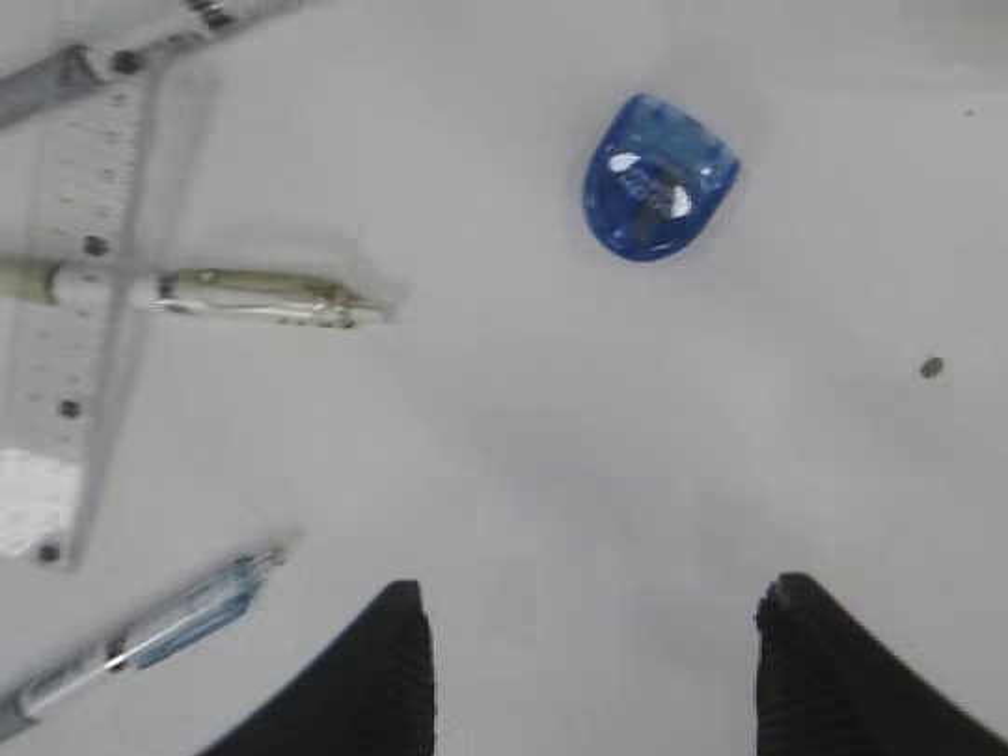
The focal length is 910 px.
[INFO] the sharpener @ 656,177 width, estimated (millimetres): 36
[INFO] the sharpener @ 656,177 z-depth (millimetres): 244
